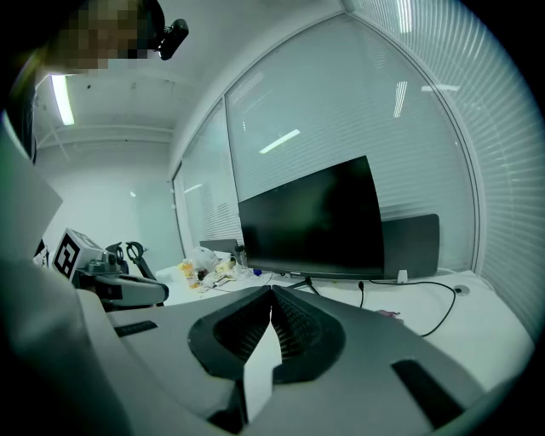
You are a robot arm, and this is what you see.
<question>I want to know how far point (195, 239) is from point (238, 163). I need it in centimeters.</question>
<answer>It comes to 133.3 cm.</answer>
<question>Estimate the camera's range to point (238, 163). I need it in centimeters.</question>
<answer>Its depth is about 90.6 cm.</answer>
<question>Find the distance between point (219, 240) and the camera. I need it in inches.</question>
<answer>Approximately 44.5 in.</answer>
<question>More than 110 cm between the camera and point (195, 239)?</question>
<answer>Yes</answer>
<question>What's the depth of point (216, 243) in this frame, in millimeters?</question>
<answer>It's 1163 mm away.</answer>
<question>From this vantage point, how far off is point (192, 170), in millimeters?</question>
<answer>Approximately 1504 mm.</answer>
